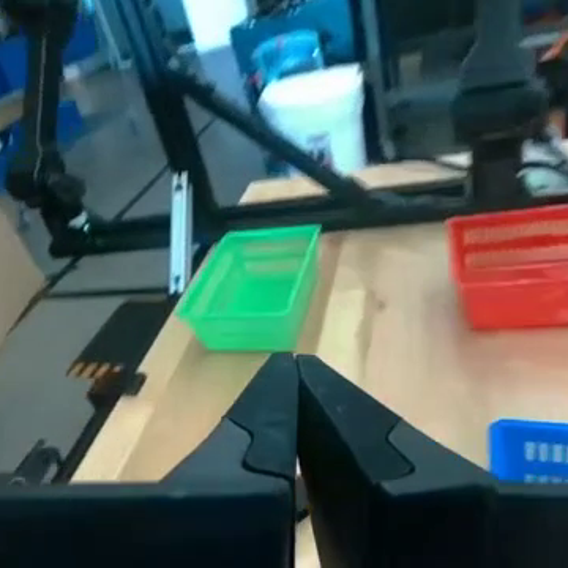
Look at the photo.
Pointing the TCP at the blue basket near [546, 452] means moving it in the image down.
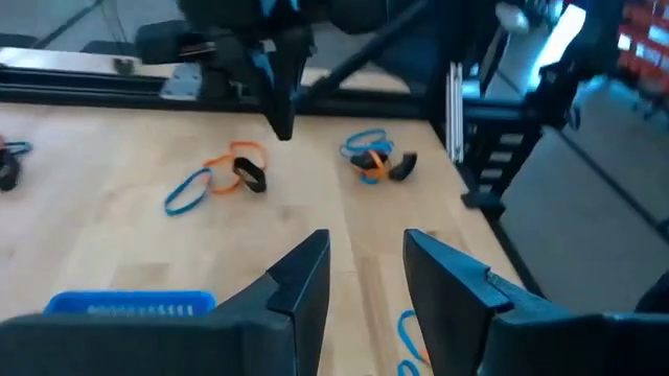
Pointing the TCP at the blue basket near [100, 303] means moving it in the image down.
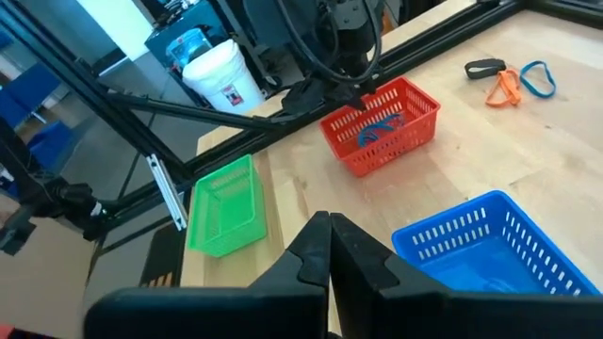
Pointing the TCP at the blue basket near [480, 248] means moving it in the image down.
